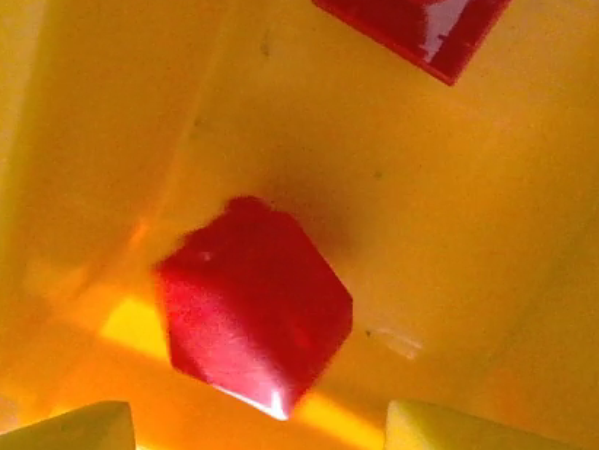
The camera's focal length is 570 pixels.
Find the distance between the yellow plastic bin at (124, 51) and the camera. around 0.088 m
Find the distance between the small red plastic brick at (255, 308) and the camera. around 0.117 m
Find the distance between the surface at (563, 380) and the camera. around 0.127 m
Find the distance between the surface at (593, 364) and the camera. around 0.120 m
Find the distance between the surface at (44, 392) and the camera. around 0.120 m
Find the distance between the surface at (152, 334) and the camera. around 0.153 m
